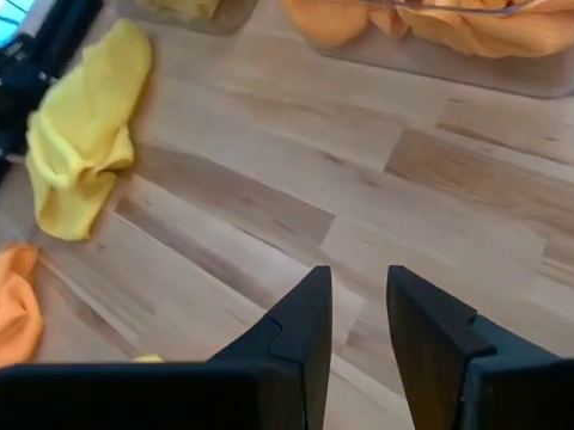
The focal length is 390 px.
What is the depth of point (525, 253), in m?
0.239
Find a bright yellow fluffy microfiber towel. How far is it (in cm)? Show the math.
Position in the image: (79, 142)
Edge pixels: (36, 215), (144, 34)
Apparent size = sqrt((144 - 36)^2 + (215 - 34)^2) = 211 px
Real size: about 23.2 cm
Distance = focal length * real size / apparent size = 390 * 23.2 / 211 = 42.9 cm
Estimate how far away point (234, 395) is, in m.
0.035
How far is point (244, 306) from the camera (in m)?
0.306
